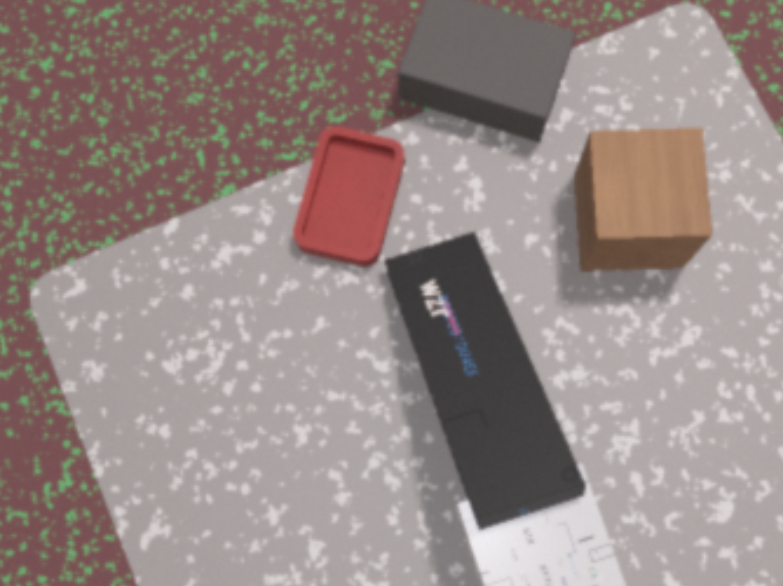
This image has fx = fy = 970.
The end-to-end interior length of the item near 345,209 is 63 mm.
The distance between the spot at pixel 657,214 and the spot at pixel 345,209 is 171 mm.
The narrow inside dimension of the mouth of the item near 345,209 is 39 mm.
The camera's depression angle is 74°.
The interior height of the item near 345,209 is 8 mm.
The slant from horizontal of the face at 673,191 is 0°.
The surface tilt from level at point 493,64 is 0°.
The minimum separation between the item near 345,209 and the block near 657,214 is 96 mm.
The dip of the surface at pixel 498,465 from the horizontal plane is 23°.
